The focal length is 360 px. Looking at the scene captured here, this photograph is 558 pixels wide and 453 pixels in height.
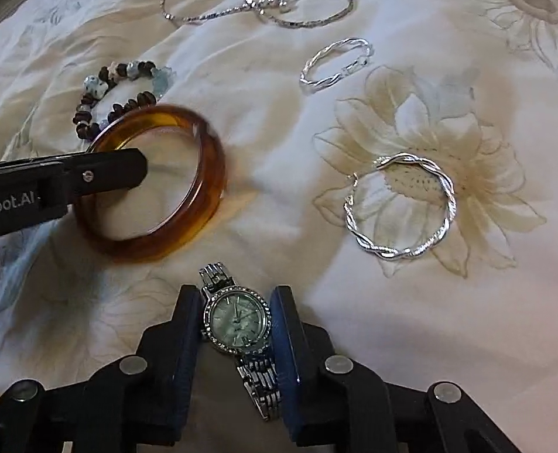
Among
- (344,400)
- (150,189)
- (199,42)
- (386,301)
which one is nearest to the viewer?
(344,400)

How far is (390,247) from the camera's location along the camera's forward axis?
113mm

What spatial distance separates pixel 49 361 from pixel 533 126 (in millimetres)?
219

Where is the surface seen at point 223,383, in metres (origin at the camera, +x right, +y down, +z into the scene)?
(-0.017, 0.051, 0.107)

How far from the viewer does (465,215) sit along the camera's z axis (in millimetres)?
109

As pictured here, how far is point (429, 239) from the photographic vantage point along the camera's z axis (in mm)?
110

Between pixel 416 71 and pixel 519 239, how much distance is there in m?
0.08

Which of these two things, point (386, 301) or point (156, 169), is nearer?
point (386, 301)

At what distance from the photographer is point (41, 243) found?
0.15 meters

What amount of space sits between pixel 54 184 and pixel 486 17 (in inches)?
8.28

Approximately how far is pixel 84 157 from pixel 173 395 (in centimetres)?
10.7

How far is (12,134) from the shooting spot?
0.20 m

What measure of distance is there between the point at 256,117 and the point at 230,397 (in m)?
0.12

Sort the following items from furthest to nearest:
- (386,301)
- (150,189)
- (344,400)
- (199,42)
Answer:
(199,42) → (150,189) → (386,301) → (344,400)

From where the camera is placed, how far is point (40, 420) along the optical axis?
0.05m

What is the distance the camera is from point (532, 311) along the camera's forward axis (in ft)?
0.29

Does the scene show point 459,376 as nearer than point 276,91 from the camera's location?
Yes

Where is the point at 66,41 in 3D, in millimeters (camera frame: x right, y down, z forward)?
(-167, -148, 224)

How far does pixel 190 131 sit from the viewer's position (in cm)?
15.7

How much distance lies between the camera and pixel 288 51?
17.7 cm

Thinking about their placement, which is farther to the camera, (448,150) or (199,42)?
(199,42)

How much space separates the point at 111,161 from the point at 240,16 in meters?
0.13

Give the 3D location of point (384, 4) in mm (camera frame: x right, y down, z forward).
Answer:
(64, -124, 171)
